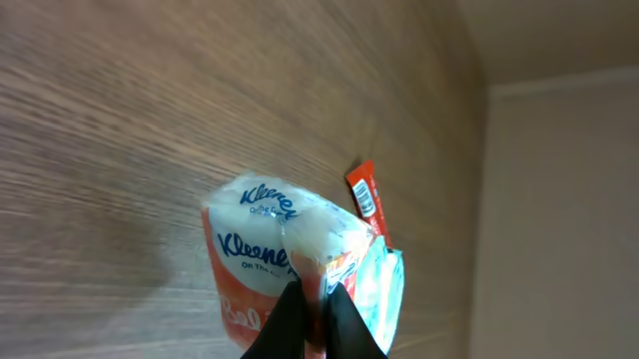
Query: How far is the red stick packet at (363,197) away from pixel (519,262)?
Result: ~50.4 cm
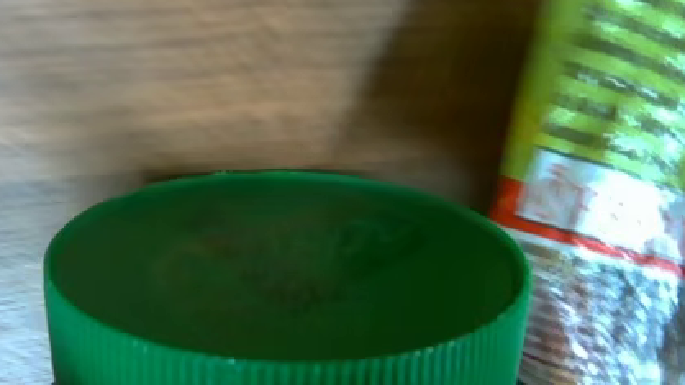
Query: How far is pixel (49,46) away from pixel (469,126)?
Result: ~8.5 cm
